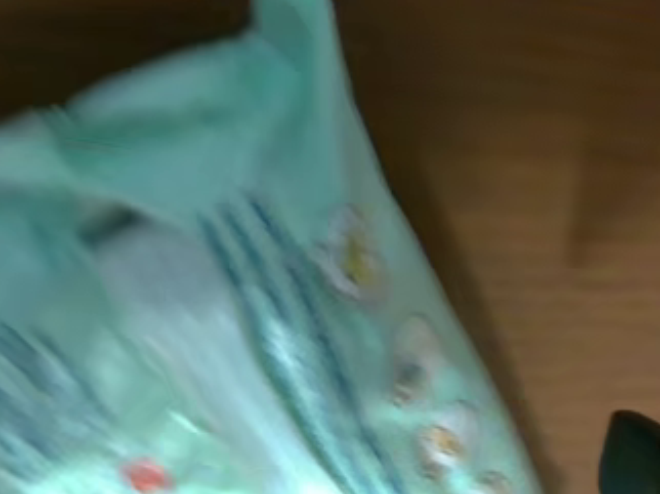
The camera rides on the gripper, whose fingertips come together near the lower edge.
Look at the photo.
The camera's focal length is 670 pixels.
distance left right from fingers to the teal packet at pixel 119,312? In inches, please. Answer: left 0.6 inches
